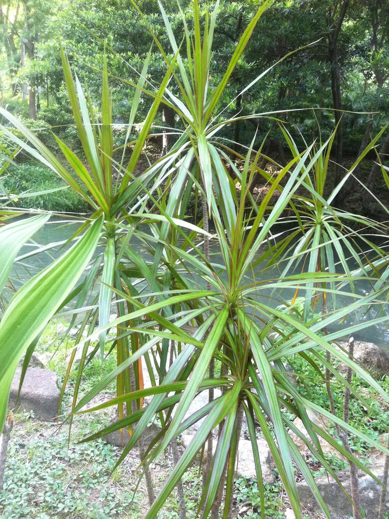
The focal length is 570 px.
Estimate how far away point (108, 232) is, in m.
1.929
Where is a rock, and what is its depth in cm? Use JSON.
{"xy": [247, 458], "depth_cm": 256.9}
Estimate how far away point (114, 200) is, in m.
1.911
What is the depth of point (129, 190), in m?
1.909
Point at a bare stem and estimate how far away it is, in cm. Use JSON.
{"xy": [211, 363], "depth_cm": 200.6}
